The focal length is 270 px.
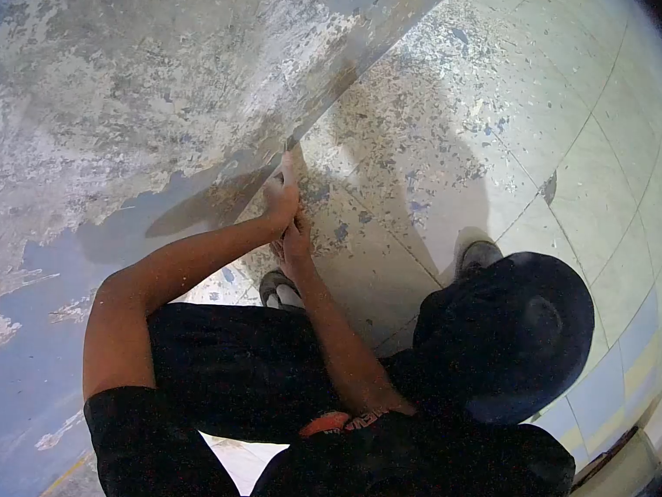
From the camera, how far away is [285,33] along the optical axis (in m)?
0.228

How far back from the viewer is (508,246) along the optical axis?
0.470 meters

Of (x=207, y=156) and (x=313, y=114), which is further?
(x=313, y=114)

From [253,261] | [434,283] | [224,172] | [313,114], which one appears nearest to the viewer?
[224,172]

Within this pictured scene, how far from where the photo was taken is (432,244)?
50.0cm

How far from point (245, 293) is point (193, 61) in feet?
1.733

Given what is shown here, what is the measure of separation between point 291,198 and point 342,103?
0.781ft

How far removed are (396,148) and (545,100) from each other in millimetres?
395

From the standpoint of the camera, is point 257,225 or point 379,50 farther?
point 379,50

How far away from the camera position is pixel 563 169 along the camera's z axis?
0.404m

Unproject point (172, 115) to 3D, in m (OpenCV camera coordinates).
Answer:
(-0.155, -0.134, 0.208)

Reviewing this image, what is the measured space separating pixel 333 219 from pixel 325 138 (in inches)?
6.47

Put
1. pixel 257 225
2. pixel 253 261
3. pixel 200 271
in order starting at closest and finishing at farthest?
1. pixel 200 271
2. pixel 257 225
3. pixel 253 261

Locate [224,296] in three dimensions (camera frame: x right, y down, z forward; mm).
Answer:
(-265, 119, 628)

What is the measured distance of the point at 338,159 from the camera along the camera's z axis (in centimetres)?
50.6

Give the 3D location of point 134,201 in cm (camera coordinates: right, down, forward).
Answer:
(-22.7, -5.7, 24.8)

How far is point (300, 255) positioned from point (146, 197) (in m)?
0.258

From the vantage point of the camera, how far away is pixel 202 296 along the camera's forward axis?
64.5 cm

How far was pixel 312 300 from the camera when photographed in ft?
1.431

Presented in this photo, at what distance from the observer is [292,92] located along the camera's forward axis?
13.76 inches

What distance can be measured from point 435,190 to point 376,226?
13.8 cm

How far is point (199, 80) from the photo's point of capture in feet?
0.656
